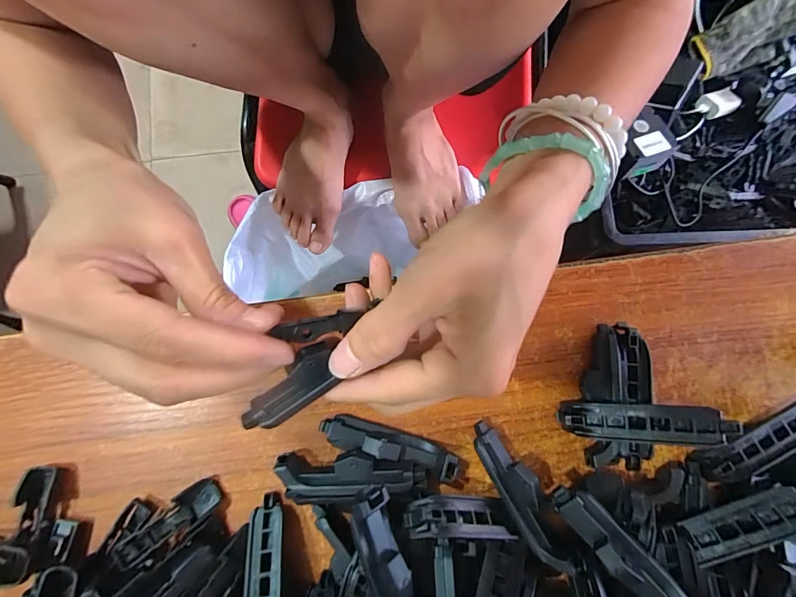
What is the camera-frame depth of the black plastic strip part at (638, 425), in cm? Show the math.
Edges: (558, 419), (742, 428)
Real size across the line of sight ≈ 9.3 cm
Size in pixels = √((742 − 558)² + (428 − 419)²) = 184 px
Focal length ≈ 370 px
Depth = focal length × real size ÷ size in pixels = 370 × 9.3 ÷ 184 = 18.7 cm
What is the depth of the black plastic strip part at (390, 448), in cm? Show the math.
Edges: (321, 423), (461, 469)
Real size across the line of sight ≈ 8.1 cm
Size in pixels = √((461 − 321)² + (469 − 423)²) = 147 px
Depth = focal length × real size ÷ size in pixels = 370 × 8.1 ÷ 147 = 20.4 cm
